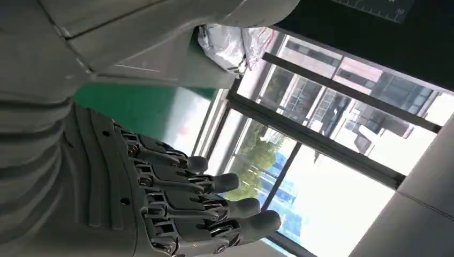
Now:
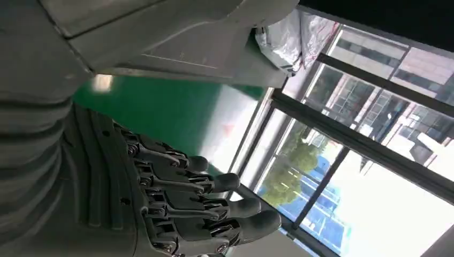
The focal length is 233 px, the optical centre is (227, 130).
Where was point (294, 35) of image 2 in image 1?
[236, 38]
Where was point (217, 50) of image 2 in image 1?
[157, 53]
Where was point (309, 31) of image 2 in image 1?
[249, 34]
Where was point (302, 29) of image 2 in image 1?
[243, 33]
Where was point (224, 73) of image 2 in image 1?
[168, 75]
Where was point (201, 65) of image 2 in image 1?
[140, 69]
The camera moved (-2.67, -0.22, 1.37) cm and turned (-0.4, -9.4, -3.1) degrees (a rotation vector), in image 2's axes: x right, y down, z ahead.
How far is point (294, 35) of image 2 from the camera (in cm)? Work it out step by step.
Same point in image 1: (236, 38)
Lens distortion: small
With the camera's turn undone = (236, 38) rotated by (0.4, 9.4, 3.1) degrees = (280, 36)
Shift in x = 280 - 294 = -14 px
Pixels from centre = 280 - 227 = 53 px
Depth = (focal length · move right - pixels from centre · move ahead) / shift = (233 · (-2.67) - 53 · 1.37) / (-14) = (-622.11 - 72.61) / (-14) = -694.72 / (-14) = 49.6 cm
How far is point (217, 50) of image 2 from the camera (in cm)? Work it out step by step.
Same point in image 1: (157, 53)
Lens distortion: small
With the camera's turn undone = (157, 53) rotated by (0.4, 9.4, 3.1) degrees = (201, 51)
Shift in x = 201 - 217 = -16 px
Pixels from centre = 201 - 227 = -26 px
Depth = (focal length · move right - pixels from centre · move ahead) / shift = (233 · (-2.67) - (-26) · 1.37) / (-16) = (-622.11 - (-35.62)) / (-16) = -586.49 / (-16) = 36.7 cm
